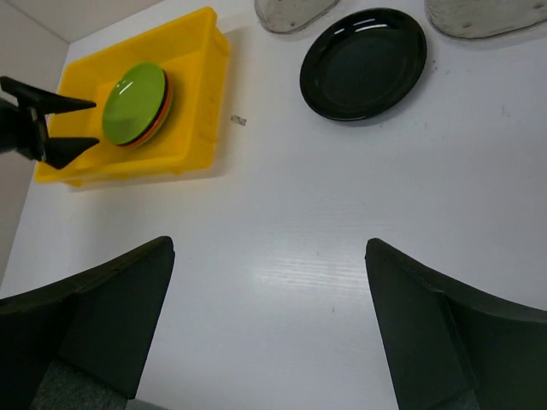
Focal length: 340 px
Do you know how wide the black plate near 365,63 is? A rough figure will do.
149 millimeters
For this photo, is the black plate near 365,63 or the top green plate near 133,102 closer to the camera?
the black plate
